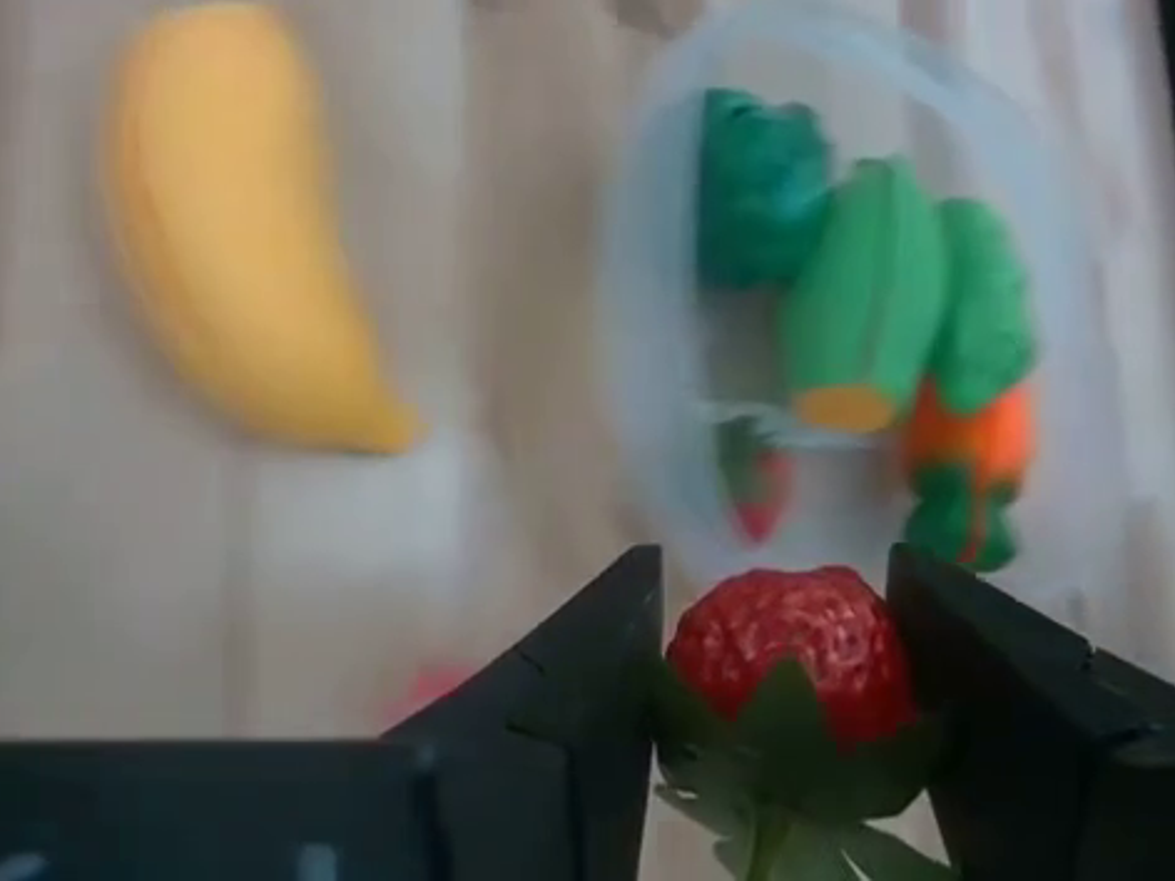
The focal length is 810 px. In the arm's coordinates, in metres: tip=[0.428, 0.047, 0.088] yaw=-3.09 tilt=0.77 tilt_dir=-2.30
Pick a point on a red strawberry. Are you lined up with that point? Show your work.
Red strawberry: pixel (787, 645)
Spot straight below the gripper: (779, 576)
Offset right in the picture ~ -0.012 m
Offset up in the picture ~ -0.006 m
Picture right, in the arm's axes = (cos(yaw), sin(yaw)) = (cos(-3.09), sin(-3.09)) = (-0.999, -0.052)
Picture up, in the arm's axes = (-sin(yaw), cos(yaw)) = (0.052, -0.999)
Move = offset right * picture right + offset up * picture up = -0.012 * (-0.999, -0.052) + (-0.006) * (0.052, -0.999) = (0.012, 0.007) m
Goal = tip + move = (0.428, 0.047) + (0.012, 0.007) = (0.440, 0.054) m
Length of the move = sqrt(0.012**2 + 0.007**2) = 0.014 m
Lined up (within 0.02 m)? 0.014 < 0.02, so yes
